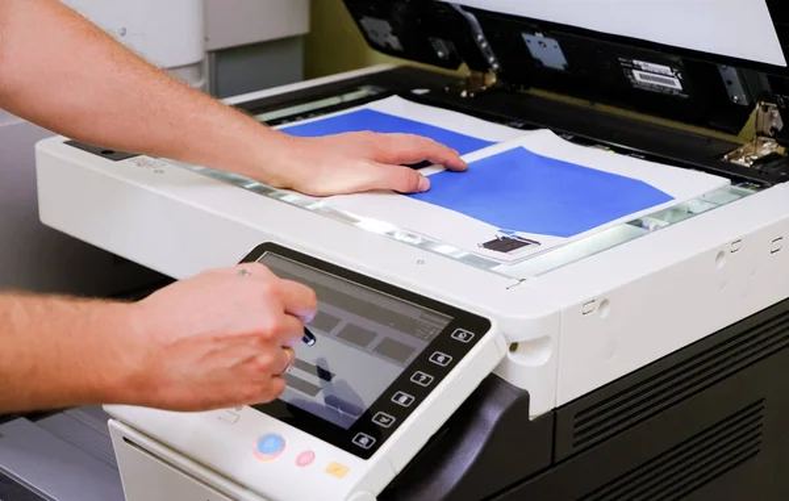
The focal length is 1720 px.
Camera distance of the touchscreen display (meters)? Leave out the unit. -> 1.27
